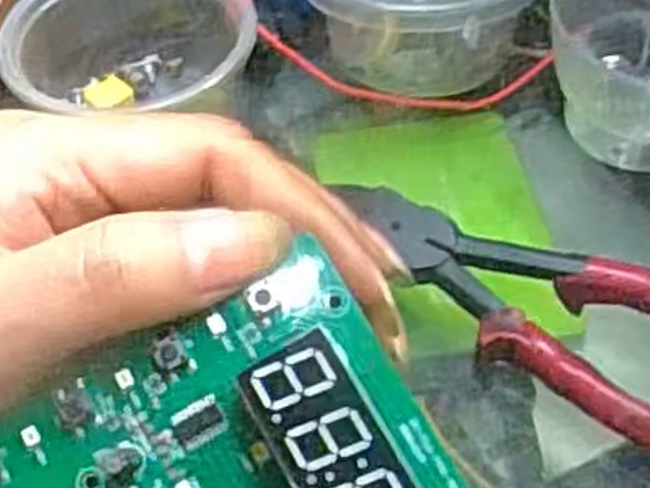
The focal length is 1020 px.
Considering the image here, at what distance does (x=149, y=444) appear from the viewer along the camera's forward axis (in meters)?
0.205

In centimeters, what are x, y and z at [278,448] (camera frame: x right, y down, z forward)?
(-0.9, 3.8, 19.1)

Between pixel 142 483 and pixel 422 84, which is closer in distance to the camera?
pixel 142 483

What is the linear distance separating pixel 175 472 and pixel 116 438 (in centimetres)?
1.4

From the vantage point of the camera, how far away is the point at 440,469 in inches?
7.99

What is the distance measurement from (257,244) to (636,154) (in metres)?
0.155

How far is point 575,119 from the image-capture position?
1.046ft

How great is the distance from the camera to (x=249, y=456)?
0.205 meters

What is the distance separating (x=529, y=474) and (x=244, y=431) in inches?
4.59

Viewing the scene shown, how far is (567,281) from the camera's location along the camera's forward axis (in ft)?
0.887

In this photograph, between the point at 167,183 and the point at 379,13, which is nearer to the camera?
the point at 167,183

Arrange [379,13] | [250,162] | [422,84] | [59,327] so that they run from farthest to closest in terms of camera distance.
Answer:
1. [422,84]
2. [379,13]
3. [250,162]
4. [59,327]

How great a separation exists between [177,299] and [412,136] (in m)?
0.178

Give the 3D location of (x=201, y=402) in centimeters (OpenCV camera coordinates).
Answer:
(-2.5, 3.2, 20.5)

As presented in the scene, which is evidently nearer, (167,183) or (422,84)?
(167,183)

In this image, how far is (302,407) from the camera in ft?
0.630

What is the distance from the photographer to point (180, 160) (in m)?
0.210

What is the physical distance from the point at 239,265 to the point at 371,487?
50mm

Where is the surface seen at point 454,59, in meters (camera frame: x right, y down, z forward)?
(0.043, -0.061, 0.338)

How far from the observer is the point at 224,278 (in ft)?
0.667

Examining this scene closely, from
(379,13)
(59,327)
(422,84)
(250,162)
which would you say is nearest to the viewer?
(59,327)

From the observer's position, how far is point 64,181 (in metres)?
0.206

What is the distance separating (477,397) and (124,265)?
0.457ft
